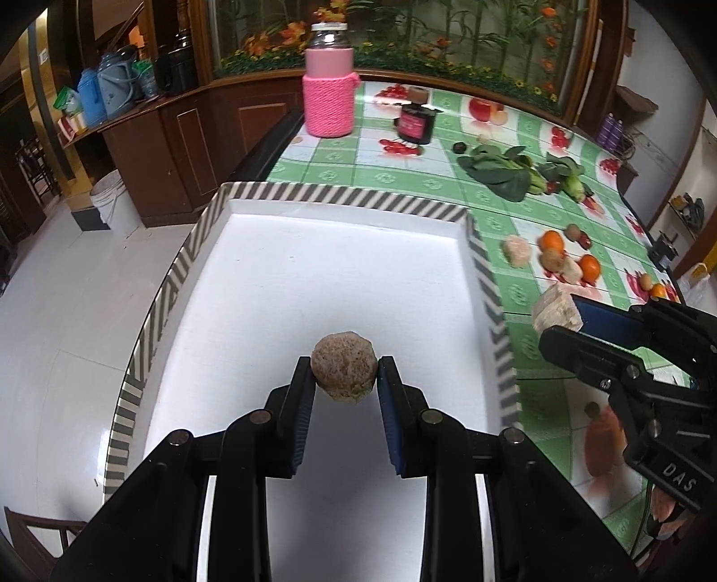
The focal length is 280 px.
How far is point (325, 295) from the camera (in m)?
0.207
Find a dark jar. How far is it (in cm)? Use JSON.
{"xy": [417, 126], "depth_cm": 35.4}
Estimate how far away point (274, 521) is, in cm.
11.5
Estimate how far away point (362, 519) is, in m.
0.118
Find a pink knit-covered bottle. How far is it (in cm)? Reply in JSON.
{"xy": [330, 99], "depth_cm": 32.0}
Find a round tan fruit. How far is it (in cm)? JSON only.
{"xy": [344, 374], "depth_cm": 10.9}
